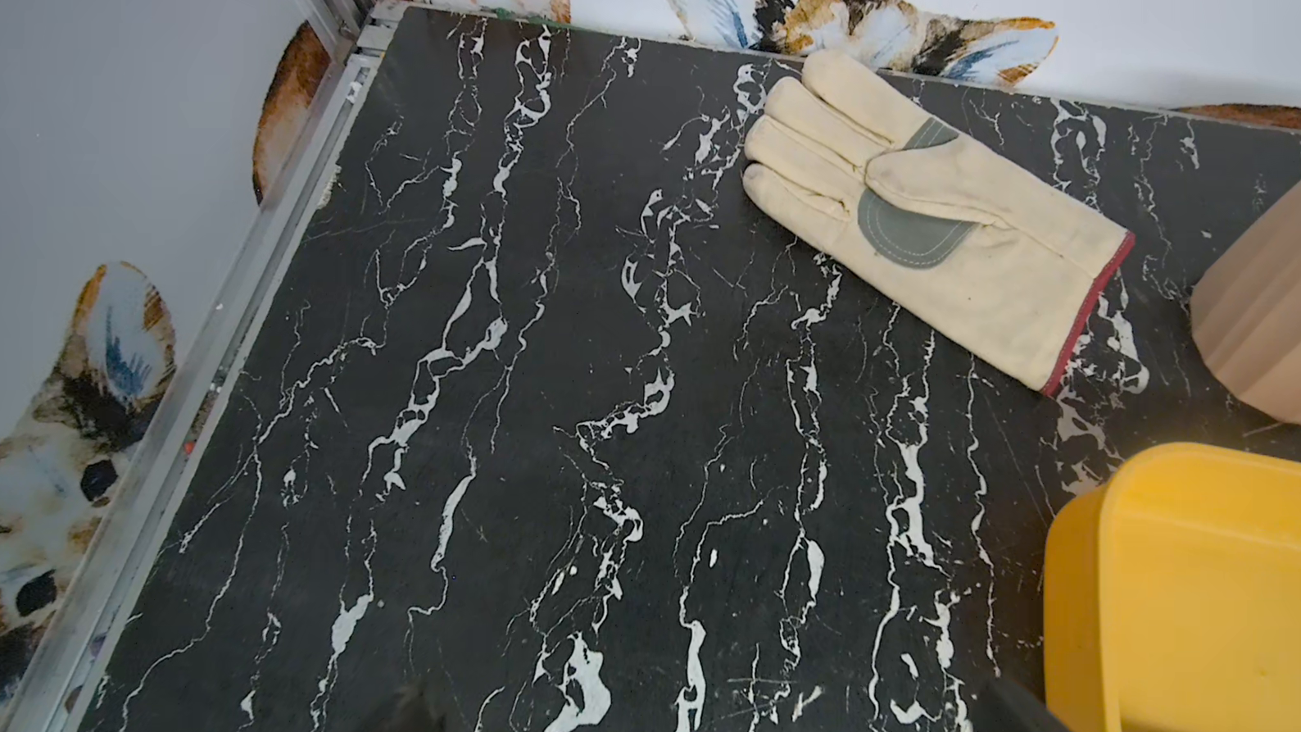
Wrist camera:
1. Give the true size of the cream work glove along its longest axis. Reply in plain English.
I'd put the cream work glove at 24.0 centimetres.
